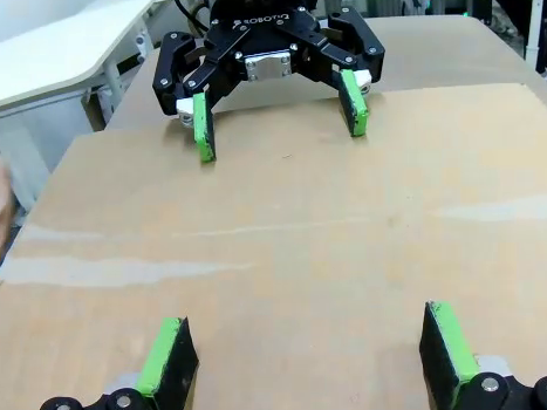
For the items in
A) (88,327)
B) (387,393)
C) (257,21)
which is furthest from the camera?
(257,21)

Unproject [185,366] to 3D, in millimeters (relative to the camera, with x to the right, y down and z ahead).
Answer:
(-29, 53, 131)

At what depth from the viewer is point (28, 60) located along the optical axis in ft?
2.85

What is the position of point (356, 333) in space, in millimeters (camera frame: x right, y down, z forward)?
(30, 46, 147)

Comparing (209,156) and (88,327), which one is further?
(209,156)

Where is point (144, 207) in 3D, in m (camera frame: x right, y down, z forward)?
(-0.068, 0.002, 0.219)

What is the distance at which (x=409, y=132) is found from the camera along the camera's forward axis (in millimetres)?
235

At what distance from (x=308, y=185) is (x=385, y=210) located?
1.65 inches

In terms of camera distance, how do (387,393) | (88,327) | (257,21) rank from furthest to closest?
(257,21) > (88,327) > (387,393)

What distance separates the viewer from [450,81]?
0.48m

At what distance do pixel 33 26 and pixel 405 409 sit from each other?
2.00 metres

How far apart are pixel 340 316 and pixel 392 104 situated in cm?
16.3

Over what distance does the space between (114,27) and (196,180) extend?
2.837 ft

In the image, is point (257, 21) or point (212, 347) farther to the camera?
point (257, 21)

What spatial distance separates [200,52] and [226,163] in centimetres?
9.6

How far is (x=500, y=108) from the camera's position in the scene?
240 mm

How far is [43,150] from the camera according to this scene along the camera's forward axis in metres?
1.64

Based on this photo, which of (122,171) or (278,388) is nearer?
(278,388)

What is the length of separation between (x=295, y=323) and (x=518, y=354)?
3.26 inches

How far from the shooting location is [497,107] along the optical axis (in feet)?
0.79

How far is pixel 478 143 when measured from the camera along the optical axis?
21.7 centimetres

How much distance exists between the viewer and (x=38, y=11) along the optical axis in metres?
1.57

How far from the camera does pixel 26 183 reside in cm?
168.4
